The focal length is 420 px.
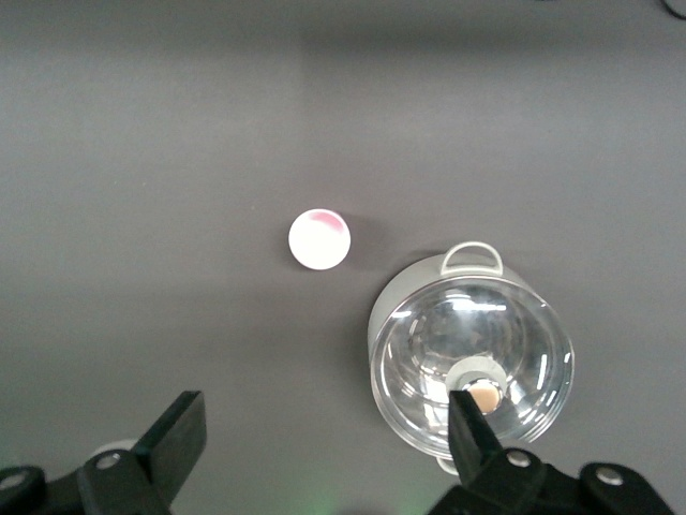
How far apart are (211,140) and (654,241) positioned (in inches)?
25.24

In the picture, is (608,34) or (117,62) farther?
(117,62)

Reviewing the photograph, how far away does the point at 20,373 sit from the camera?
0.676m

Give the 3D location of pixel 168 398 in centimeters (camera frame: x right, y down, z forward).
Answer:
(-28.9, 22.7, 67.3)

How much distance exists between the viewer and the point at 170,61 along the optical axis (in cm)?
56.2

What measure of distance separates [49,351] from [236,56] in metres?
0.548

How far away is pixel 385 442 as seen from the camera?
2.200 feet

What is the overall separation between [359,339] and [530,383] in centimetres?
24.3

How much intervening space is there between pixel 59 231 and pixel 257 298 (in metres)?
0.317

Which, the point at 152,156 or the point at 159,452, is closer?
the point at 159,452

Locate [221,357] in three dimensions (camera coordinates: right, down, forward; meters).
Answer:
(-0.196, 0.156, 0.653)

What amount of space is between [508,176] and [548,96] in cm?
11.4

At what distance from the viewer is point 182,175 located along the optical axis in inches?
23.41

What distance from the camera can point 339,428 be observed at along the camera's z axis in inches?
26.36

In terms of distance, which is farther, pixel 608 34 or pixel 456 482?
pixel 456 482

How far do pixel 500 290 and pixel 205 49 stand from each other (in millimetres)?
495

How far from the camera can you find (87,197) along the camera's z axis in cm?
60.9

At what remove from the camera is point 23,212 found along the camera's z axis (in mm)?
618

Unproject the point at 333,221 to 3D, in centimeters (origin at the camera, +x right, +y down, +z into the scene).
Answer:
(-1.6, -4.9, 54.4)

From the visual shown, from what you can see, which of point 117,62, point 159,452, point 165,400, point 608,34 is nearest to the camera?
point 159,452

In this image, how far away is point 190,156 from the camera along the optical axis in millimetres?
588

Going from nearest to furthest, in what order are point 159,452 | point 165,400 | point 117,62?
point 159,452
point 117,62
point 165,400

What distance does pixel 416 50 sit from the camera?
0.544 m
